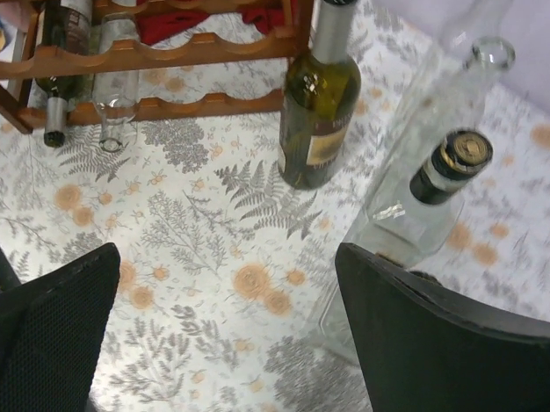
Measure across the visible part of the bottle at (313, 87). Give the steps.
Real span ~ 6.8 cm
Edge pixels: (285, 84), (358, 93)
Span in the image = sqrt((358 - 285)**2 + (93 - 84)**2) = 74 px
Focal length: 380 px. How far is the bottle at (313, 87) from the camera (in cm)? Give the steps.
Depth = focal length * real span / span in the image = 380 * 6.8 / 74 = 34.9 cm
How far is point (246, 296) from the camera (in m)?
0.475
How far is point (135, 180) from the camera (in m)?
0.548
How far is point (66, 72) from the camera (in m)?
0.474
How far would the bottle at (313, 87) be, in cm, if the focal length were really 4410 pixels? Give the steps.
Depth = focal length * real span / span in the image = 4410 * 6.8 / 74 = 405.2 cm
